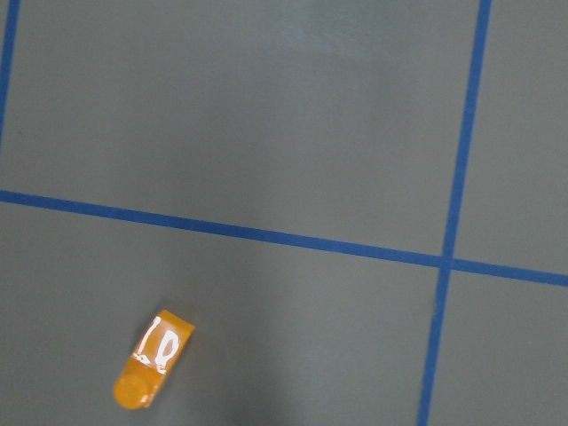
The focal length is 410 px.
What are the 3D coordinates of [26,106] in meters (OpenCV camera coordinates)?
(-0.224, -0.092, 0.355)

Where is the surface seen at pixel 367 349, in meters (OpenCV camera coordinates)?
(0.072, 0.119, 0.355)

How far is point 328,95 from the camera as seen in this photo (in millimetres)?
350

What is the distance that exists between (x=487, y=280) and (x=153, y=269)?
11.33 inches

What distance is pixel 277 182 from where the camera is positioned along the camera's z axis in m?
0.353

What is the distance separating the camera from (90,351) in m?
0.359

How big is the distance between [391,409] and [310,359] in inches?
3.26

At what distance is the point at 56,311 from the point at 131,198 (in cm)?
12.0

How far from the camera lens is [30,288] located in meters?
0.358

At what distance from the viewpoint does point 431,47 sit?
0.348 meters

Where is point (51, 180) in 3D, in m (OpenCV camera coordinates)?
(-0.203, -0.027, 0.356)

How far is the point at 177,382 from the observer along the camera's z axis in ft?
1.179

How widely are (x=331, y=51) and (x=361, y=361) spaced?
0.879ft

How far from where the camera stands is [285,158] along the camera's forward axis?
13.87 inches

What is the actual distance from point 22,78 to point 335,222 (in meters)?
0.298

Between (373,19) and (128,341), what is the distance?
34.8cm

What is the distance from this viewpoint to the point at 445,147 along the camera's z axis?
350 millimetres

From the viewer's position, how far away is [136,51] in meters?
0.352
